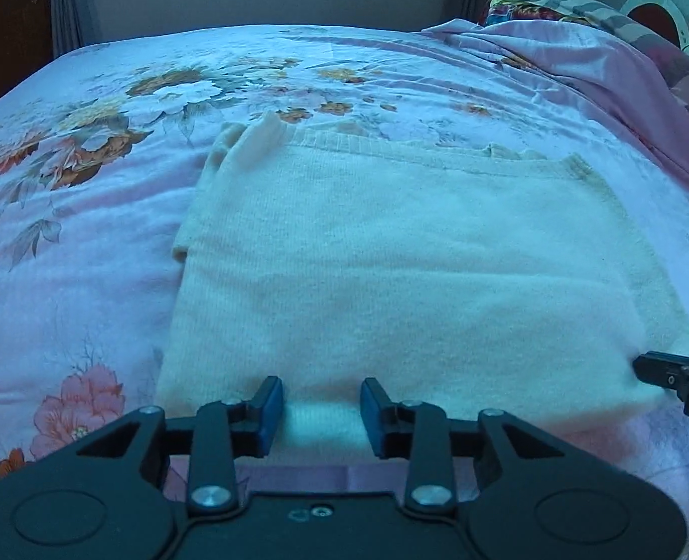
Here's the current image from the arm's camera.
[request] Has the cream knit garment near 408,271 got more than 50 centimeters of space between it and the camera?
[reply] no
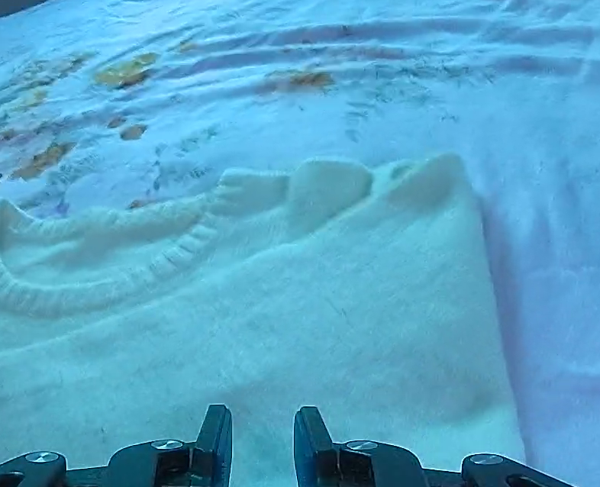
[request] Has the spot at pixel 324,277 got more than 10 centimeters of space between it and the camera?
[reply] yes
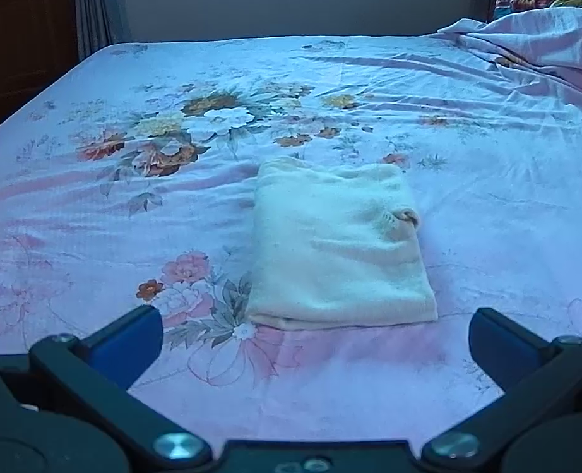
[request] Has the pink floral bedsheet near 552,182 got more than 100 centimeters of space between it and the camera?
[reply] no
